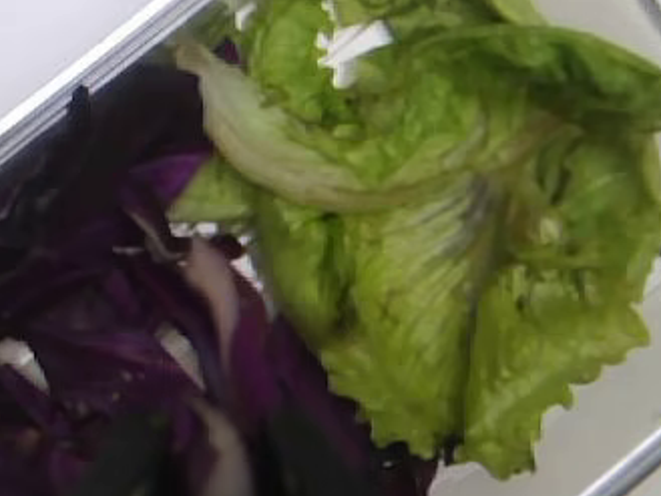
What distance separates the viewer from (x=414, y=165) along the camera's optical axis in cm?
22.8

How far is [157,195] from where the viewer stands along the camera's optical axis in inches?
8.13

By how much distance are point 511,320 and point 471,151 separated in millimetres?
40

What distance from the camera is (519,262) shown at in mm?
233

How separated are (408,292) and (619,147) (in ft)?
0.183

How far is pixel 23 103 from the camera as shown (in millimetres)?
220

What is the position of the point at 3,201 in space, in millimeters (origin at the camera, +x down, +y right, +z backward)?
(-10, -68, -200)

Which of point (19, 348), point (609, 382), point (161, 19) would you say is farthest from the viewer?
point (609, 382)

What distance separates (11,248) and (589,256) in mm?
128

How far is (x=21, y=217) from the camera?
200 mm

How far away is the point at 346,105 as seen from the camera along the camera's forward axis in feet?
0.739

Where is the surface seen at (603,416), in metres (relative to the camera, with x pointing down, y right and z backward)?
(0.043, 0.069, -0.261)

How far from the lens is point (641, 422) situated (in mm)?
264

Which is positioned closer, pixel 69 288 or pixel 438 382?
pixel 69 288

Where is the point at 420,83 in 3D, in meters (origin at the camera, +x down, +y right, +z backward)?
(-0.037, 0.020, -0.227)

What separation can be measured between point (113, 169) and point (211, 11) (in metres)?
0.040

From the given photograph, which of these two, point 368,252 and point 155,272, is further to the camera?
point 368,252

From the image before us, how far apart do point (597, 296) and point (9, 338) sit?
0.437 feet

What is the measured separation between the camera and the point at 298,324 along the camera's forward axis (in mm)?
224

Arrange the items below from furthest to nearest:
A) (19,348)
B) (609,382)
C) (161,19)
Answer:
(609,382) > (19,348) > (161,19)

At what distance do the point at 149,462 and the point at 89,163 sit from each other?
0.112m

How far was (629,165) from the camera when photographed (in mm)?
228

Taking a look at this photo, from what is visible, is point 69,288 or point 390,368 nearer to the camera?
point 69,288
